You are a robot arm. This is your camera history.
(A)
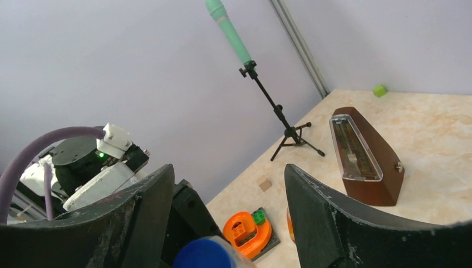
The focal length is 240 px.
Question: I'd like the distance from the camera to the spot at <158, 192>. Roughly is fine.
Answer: 11 cm

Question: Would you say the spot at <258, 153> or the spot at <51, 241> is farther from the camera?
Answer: the spot at <258, 153>

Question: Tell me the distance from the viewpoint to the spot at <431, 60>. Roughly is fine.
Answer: 57 cm

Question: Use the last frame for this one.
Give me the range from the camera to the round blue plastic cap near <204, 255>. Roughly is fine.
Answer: 12 cm

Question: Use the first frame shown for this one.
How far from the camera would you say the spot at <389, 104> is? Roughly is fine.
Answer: 68 cm

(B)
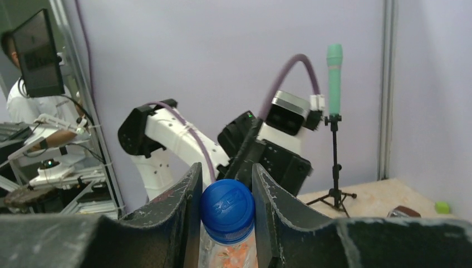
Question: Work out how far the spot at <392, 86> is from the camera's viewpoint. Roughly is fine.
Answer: 84 cm

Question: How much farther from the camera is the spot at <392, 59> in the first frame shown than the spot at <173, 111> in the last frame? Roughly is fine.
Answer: 18 cm

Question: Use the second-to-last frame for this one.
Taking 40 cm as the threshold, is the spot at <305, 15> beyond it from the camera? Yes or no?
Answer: yes

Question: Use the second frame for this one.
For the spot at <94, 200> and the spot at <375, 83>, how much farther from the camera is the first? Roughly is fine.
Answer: 19 cm

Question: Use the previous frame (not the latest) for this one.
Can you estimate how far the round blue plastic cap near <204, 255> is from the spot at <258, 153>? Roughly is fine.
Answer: 83 cm

